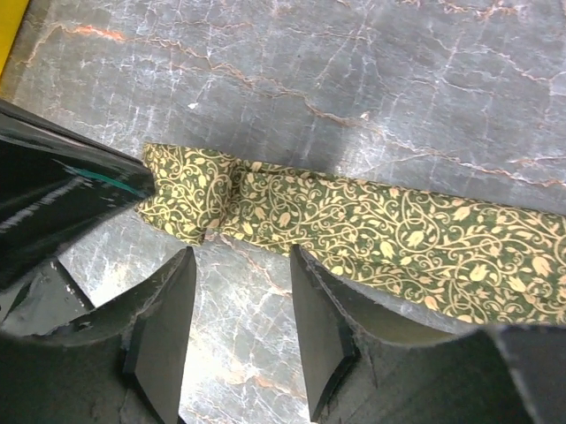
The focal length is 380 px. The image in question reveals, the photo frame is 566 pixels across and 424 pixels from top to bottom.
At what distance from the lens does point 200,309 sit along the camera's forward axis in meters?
0.233

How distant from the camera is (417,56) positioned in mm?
187

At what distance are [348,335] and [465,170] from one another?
13.4cm

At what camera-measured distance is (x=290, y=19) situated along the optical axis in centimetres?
21.1

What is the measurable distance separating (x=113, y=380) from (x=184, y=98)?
20.7 centimetres

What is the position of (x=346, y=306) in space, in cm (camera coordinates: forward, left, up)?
(8.9, -1.4, -2.2)

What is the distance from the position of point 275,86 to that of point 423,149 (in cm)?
8.6

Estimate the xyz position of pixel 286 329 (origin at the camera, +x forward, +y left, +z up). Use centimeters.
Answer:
(21.2, -0.2, -6.5)

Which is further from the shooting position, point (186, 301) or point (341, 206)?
point (341, 206)

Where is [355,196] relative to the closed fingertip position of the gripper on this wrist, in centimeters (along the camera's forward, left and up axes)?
(3.8, -5.0, 2.5)

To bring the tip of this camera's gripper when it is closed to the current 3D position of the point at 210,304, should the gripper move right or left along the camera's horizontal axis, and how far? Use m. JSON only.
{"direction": "left", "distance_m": 0.028}

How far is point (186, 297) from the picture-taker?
0.124 m

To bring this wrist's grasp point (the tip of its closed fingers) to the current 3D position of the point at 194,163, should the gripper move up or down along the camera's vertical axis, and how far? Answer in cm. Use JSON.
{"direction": "up", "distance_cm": 4.1}

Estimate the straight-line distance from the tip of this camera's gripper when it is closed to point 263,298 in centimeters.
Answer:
7.5

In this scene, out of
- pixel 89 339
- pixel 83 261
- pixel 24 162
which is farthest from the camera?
pixel 83 261

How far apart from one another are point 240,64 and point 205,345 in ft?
0.559

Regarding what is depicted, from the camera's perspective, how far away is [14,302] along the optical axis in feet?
0.956

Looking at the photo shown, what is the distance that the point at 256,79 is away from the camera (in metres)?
0.218

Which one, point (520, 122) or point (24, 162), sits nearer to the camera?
point (24, 162)

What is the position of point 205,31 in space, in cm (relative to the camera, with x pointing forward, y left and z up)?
(23.1, 4.8, 11.1)

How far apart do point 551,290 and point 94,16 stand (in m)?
0.318

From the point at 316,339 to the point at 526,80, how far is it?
148 millimetres

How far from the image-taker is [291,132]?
0.210 metres

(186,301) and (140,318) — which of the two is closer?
(140,318)

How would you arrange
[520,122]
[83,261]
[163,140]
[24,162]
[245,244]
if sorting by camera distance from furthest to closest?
[83,261] > [163,140] > [245,244] > [520,122] > [24,162]

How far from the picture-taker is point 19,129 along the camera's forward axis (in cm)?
11.0

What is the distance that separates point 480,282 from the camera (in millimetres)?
169
